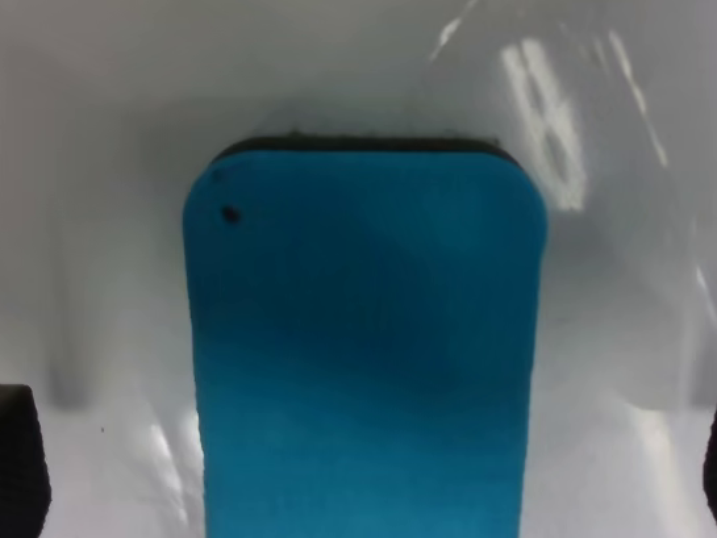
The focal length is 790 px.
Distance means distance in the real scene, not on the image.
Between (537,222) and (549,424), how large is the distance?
3.7 cm

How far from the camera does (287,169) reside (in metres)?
0.11

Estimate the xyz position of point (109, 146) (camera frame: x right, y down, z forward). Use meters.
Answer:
(-0.036, -0.018, 0.114)

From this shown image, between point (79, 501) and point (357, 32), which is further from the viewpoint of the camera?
point (79, 501)

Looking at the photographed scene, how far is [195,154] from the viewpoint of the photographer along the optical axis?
115mm

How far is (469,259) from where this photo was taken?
4.38 inches

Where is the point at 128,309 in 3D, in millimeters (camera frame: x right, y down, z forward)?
(-36, 6, 123)

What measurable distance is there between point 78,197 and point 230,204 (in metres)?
0.03

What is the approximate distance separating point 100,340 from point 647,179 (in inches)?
3.39

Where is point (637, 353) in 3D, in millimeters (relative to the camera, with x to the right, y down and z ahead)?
(43, 13, 124)

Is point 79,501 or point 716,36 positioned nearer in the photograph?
point 716,36

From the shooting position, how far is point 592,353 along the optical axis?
0.409 ft

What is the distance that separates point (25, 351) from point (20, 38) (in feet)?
0.16

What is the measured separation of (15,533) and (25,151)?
0.05 meters

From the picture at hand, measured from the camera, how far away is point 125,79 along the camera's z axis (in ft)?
0.36

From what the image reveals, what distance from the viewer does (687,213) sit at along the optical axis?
117 millimetres

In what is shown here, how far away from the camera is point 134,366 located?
0.413 feet

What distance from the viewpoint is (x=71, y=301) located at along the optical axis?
122 mm

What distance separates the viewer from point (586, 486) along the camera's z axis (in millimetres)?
131

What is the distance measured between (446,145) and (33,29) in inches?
2.35
